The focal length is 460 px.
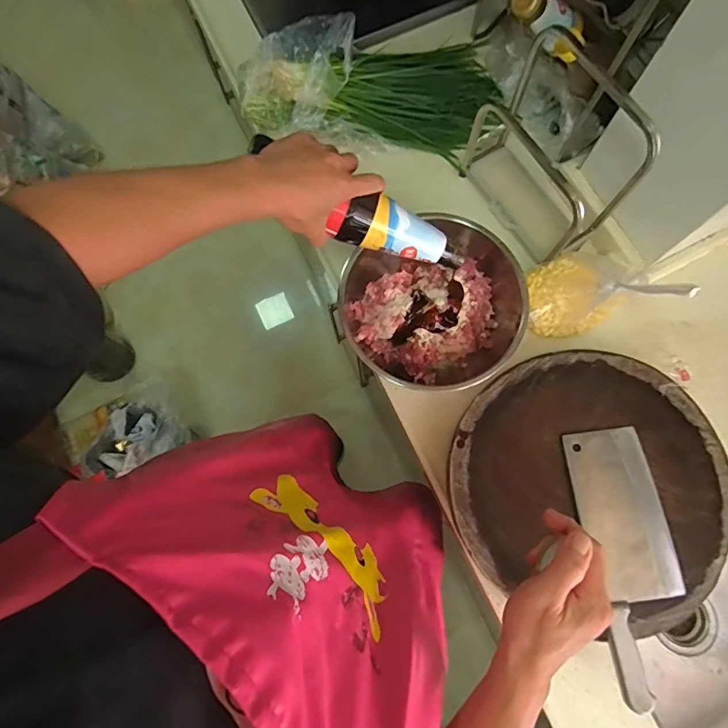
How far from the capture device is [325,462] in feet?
1.990

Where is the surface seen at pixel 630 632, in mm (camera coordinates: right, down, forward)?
(325, 327, 559)

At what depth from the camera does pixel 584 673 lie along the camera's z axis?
59.1 cm

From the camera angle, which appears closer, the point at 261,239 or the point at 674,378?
the point at 674,378

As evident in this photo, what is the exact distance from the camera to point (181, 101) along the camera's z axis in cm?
195.9

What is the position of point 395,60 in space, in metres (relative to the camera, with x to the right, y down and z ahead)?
(0.055, -0.528, 0.799)

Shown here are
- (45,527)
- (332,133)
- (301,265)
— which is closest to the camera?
(45,527)

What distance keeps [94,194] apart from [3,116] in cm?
157.3

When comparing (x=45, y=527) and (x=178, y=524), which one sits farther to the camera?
(x=178, y=524)

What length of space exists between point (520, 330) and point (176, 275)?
1411 mm

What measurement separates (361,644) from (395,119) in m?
0.764

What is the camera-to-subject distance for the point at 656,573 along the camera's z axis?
564mm

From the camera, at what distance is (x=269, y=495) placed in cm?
39.1

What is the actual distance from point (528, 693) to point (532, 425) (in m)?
0.340

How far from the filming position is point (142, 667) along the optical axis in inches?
7.21

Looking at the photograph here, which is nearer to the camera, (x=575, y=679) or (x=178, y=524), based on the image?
(x=178, y=524)

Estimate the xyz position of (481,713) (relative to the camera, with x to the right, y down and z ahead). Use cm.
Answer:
(9.4, 28.1, 36.8)

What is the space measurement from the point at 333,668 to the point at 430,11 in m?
0.982

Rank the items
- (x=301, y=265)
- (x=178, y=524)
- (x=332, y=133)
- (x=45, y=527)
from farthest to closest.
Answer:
(x=301, y=265) > (x=332, y=133) > (x=178, y=524) > (x=45, y=527)

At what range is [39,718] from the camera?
0.148 meters

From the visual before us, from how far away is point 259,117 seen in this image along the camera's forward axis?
2.493ft

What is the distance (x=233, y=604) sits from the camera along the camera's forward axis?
0.228 meters

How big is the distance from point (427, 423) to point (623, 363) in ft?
0.952
